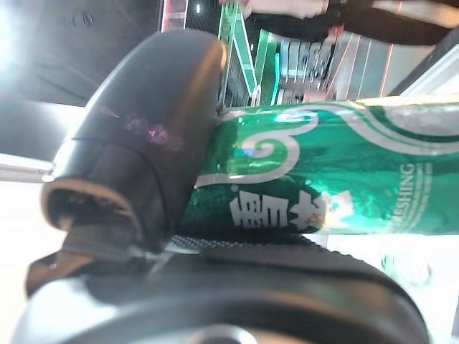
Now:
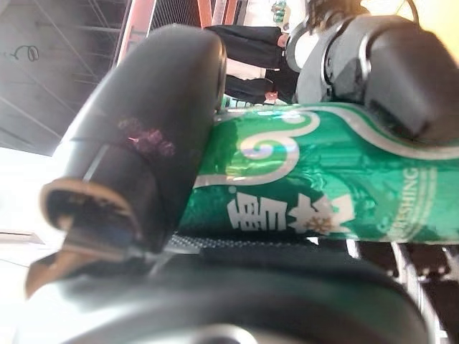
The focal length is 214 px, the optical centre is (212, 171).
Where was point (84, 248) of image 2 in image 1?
moved
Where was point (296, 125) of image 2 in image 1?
moved
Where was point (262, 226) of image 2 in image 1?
moved
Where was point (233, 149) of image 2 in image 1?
moved
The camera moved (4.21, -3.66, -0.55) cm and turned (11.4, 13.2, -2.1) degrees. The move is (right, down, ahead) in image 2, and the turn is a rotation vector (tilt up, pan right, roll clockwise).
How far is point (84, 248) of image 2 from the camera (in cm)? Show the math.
Match in image 1: it moved, so can't triangulate
Depth: about 4.7 cm
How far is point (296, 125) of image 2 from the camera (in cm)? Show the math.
Match in image 1: it moved, so can't triangulate
Depth: about 6.8 cm
